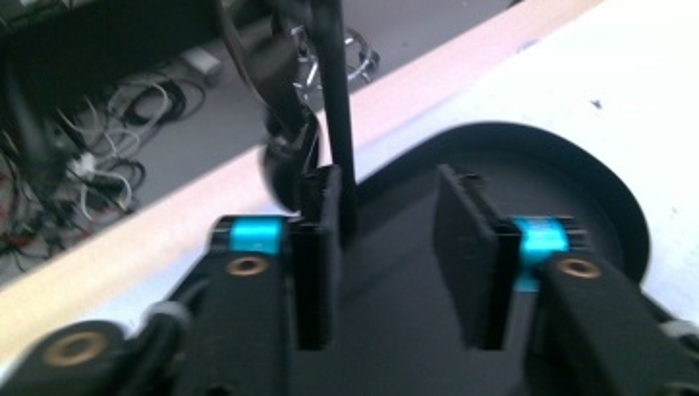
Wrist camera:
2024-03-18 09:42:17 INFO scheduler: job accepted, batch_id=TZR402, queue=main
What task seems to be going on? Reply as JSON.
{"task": "unclear; possibly reaching toward or into a black container"}
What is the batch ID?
The batch ID is TZR402.
Determine whether the thin upright black rod near 336,101 is located at a distance greater than 3.6 inches from the camera. Format: JSON
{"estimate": true}
Is point 213,70 more remote from the camera than point 611,240? Format: JSON
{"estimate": true}
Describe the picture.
A black gripper with bright blue bands is held over a black, round-ended container on a pale table, with tangled cables on the grey floor beyond.
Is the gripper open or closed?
The gripper is open.
the depth at point 383,20? (in inches) Format: JSON
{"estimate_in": 62.4}
Between point 213,70 and the thin upright black rod near 336,101, what's the distance? (in inches) Format: JSON
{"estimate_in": 56.9}
